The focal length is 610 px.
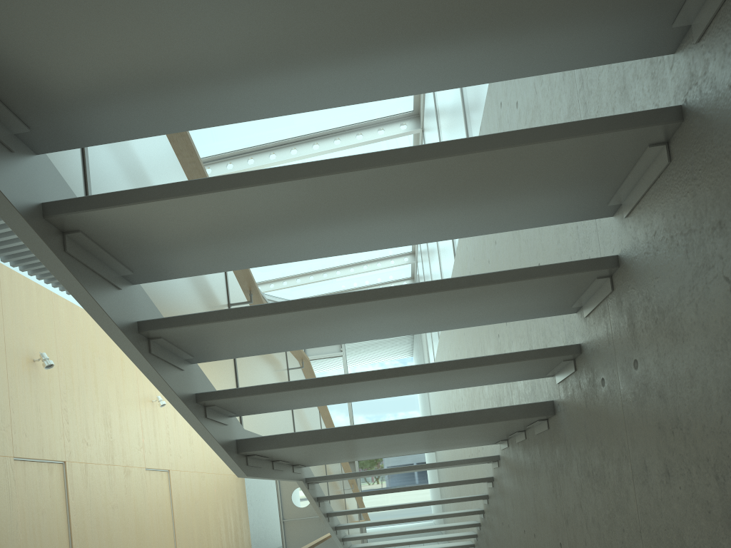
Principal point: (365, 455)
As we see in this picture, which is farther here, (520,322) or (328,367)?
(328,367)

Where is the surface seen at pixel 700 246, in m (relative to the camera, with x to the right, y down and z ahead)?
(0.75, -0.47, 1.36)

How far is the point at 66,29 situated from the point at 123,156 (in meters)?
1.00

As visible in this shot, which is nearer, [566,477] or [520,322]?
[566,477]

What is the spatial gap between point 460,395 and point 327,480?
285cm

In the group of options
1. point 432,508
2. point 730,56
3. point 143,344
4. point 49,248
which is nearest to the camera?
point 730,56

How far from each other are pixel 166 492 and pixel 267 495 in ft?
16.0

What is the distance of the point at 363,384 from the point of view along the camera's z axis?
2439 millimetres

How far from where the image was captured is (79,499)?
290 inches

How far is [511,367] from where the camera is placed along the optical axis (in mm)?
2441

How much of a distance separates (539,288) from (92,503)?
705 cm

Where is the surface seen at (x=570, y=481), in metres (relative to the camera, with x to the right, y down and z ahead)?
(0.91, 0.12, 2.70)

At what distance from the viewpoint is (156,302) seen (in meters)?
2.18

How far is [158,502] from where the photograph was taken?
31.9 feet

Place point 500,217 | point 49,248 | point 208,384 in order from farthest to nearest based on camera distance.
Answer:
point 208,384, point 500,217, point 49,248

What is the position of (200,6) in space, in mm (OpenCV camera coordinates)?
(-299, -813, 1096)

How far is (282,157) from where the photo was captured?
820 centimetres

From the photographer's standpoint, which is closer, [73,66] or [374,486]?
[73,66]

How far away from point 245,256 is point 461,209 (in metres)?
0.65

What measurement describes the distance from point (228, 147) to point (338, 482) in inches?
186

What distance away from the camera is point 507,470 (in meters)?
4.37

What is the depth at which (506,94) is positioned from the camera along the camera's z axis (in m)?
3.02

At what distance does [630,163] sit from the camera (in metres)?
1.53
